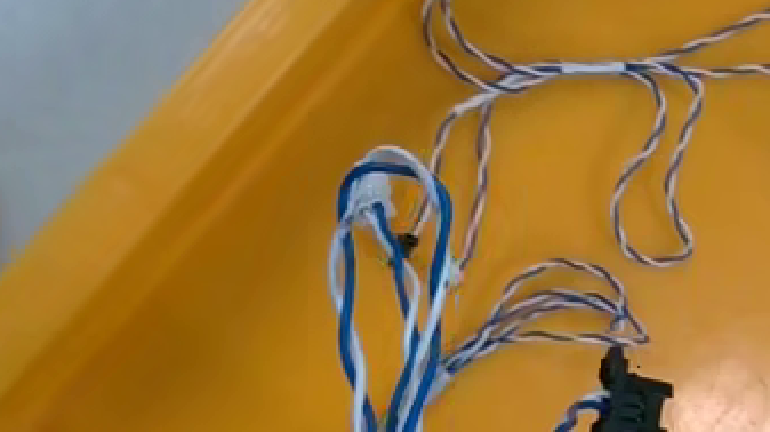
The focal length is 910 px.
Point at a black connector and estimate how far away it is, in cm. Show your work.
Position in the image: (634, 408)
Endpoints: (596, 401), (664, 411)
Apparent span = sqrt((664 - 596)**2 + (411 - 401)**2) = 69 px
True span ~ 2.1 cm
Depth = focal length * true span / apparent span = 910 * 2.1 / 69 = 27.7 cm
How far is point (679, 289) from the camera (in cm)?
27.0
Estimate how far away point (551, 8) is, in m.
0.257
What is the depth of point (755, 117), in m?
0.267
